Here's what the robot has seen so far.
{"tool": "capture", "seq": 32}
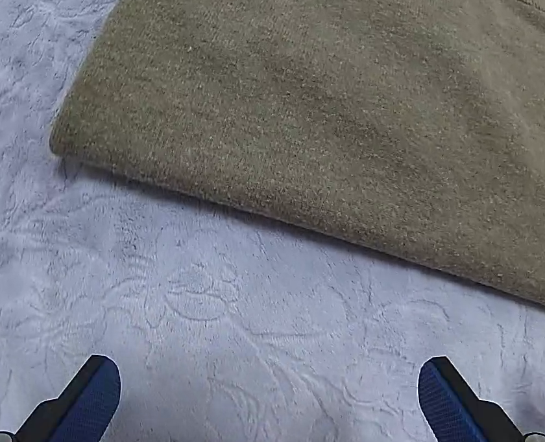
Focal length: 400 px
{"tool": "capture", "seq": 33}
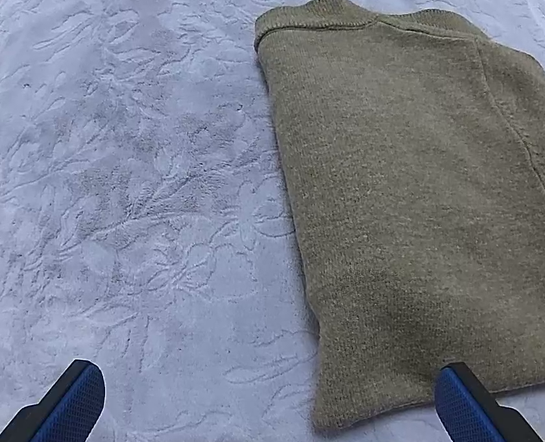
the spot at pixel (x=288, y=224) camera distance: 252 millimetres
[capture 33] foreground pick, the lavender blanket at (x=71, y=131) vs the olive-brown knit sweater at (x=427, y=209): The olive-brown knit sweater
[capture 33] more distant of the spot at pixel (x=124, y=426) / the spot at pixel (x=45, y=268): The spot at pixel (x=45, y=268)
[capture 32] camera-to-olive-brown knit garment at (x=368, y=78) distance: 181 millimetres
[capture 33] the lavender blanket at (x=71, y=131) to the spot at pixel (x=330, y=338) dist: 241 millimetres
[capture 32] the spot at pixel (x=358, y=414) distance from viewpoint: 168 millimetres
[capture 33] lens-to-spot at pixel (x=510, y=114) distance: 232 millimetres
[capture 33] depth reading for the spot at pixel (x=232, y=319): 234 millimetres
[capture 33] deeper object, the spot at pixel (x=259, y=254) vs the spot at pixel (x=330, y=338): The spot at pixel (x=259, y=254)
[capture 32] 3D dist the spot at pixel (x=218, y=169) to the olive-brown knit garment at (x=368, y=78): 84 millimetres
